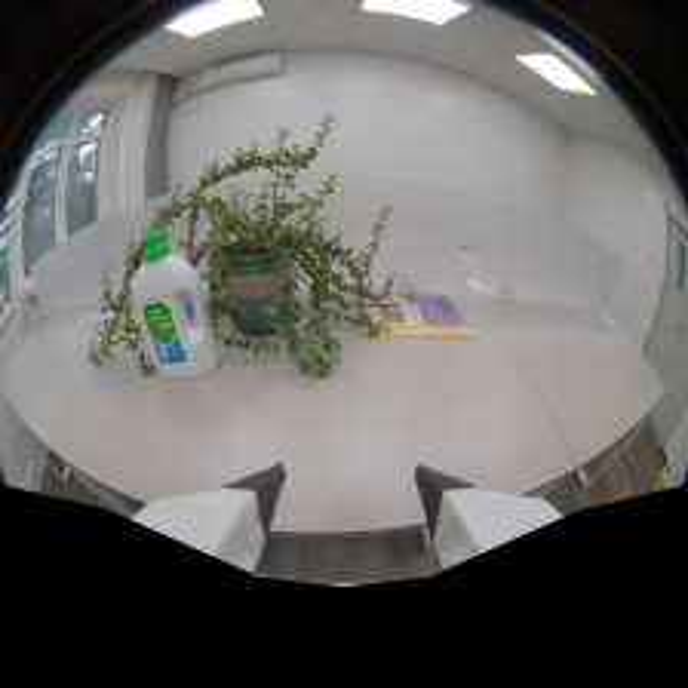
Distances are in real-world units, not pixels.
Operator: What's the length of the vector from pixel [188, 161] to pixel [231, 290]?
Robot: about 218.7cm
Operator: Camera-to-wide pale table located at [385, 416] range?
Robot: about 38.1cm
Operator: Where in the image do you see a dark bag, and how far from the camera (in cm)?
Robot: no dark bag visible
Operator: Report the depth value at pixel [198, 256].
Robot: about 45.4cm
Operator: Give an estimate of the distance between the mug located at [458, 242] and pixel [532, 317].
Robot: can't see any mug
